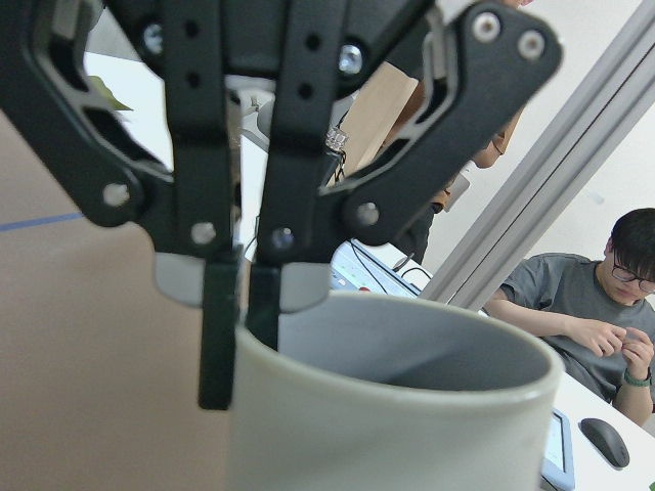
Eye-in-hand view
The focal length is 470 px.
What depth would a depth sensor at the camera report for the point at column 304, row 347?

The camera is 16.1 cm from the point at column 304, row 347.

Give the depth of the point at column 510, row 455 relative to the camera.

Somewhere near 9.4 cm.

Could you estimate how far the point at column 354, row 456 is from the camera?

Around 8.9 cm.

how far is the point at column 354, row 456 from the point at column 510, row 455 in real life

About 3.2 cm apart.

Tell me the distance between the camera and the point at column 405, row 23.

That's 10.2 cm.

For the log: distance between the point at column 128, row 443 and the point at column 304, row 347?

27.6 cm or so.

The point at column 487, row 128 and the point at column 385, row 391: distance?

About 6.1 cm.

